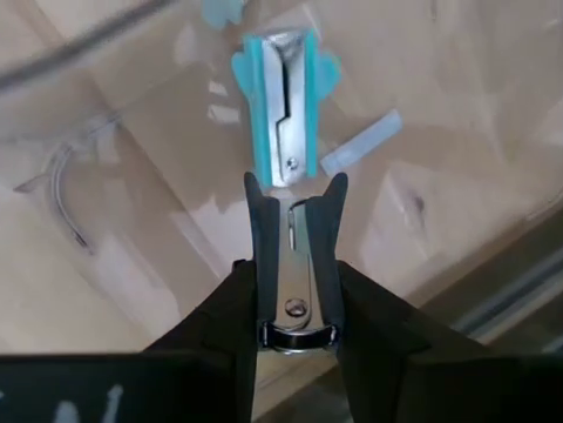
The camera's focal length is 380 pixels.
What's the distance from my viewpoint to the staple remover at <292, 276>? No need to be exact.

4 in.

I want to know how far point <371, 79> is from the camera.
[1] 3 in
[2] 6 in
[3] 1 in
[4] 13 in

2

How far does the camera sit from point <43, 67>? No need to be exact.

5 in.

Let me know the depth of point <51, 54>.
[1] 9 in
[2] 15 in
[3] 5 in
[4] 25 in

3

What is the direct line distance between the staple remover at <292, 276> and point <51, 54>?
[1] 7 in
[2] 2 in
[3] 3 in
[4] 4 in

4

